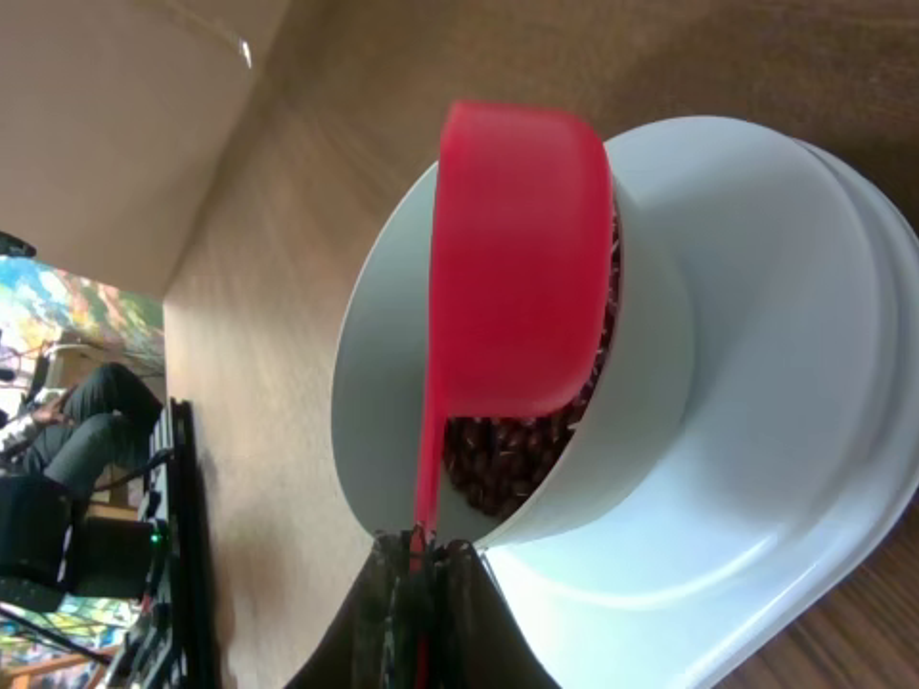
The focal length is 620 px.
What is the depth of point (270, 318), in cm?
54.3
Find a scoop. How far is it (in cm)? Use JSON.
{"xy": [519, 284], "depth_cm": 9.9}
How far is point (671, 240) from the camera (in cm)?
17.2
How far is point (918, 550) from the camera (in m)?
0.144
